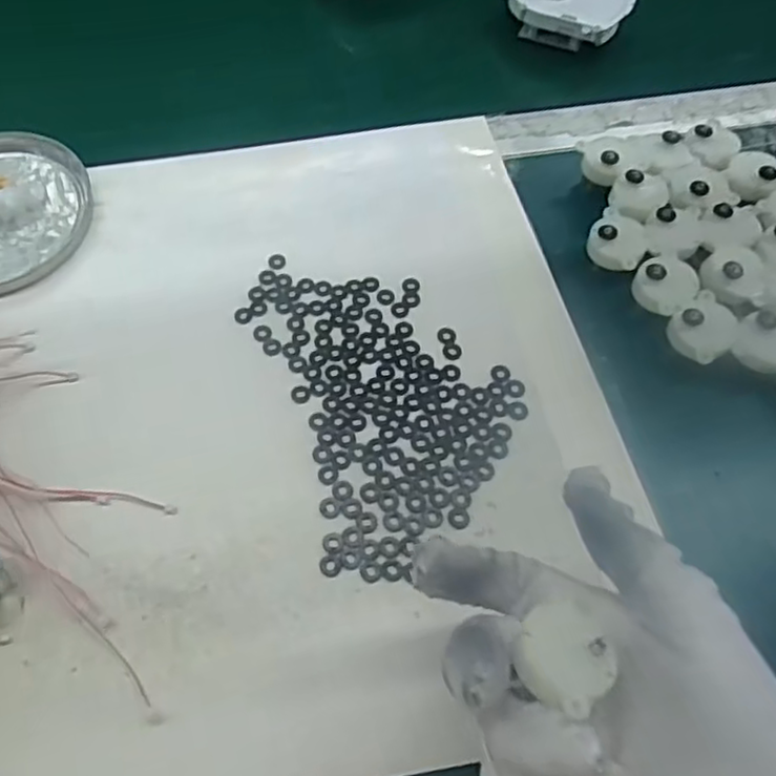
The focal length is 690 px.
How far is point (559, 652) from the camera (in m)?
0.225
